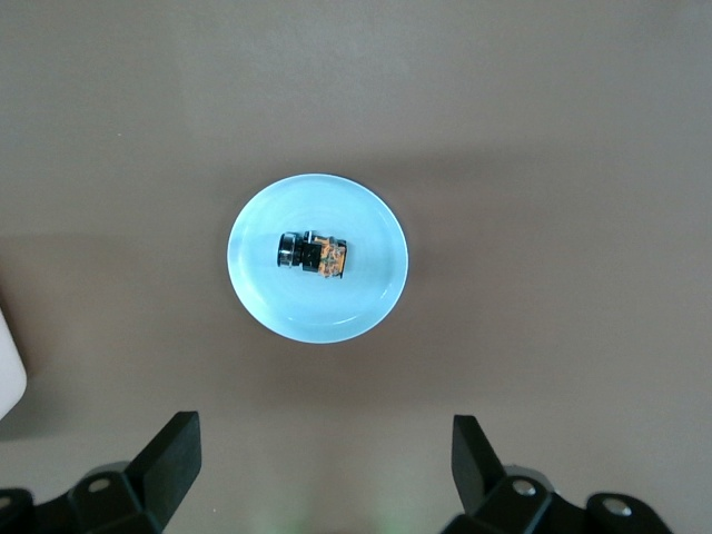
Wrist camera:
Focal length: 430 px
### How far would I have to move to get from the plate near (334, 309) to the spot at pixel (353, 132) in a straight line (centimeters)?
Around 19.0 cm

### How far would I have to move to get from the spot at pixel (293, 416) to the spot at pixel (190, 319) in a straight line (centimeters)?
Around 17.3 cm

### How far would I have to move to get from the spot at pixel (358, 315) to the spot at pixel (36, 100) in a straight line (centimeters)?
Around 37.7 cm

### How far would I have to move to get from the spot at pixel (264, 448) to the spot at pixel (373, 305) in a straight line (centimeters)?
Around 24.9 cm

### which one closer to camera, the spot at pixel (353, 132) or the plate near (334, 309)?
The spot at pixel (353, 132)

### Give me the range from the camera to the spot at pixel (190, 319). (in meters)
Around 0.485 m

